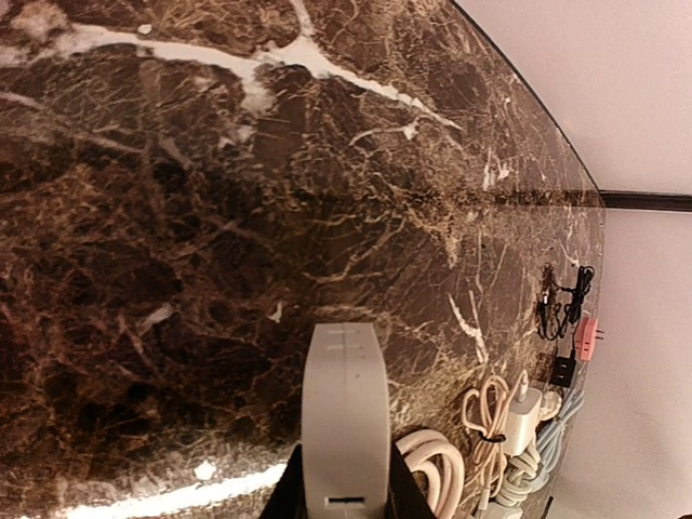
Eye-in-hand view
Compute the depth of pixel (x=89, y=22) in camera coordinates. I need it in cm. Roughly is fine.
7
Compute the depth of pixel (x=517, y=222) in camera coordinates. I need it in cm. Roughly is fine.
24
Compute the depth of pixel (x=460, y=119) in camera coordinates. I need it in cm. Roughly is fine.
18
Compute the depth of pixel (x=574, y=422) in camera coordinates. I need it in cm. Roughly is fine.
63
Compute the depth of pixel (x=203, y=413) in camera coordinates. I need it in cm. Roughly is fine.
10
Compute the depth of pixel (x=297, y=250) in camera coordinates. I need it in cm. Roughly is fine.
12
